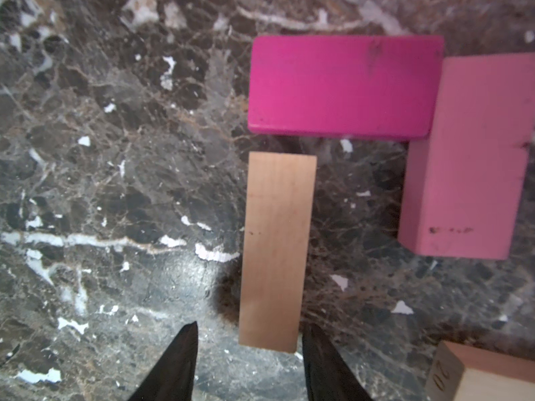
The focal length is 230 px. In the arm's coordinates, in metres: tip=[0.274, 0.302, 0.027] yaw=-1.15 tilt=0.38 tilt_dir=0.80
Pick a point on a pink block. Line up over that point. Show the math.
Pink block: at (466, 166)
Where the gripper would land: (249, 334)
Offset right in the image ≈ 0.072 m
Offset up in the image ≈ 0.064 m
Image right, in the arm's axes = (cos(yaw), sin(yaw)) = (cos(-1.15), sin(-1.15)) = (0.408, -0.913)
Image up, in the arm's axes = (-sin(yaw), cos(yaw)) = (0.913, 0.408)
Move = offset right · image right + offset up · image up = 0.072 · (0.408, -0.913) + 0.064 · (0.913, 0.408) = (0.088, -0.040) m
Goal = tip + move = (0.274, 0.302) + (0.088, -0.040) = (0.362, 0.262) m
Length of the move = √(0.088² + (-0.040)²) = 0.097 m
Already lined up (within 0.02 m)? 0.097 ≥ 0.02, so no
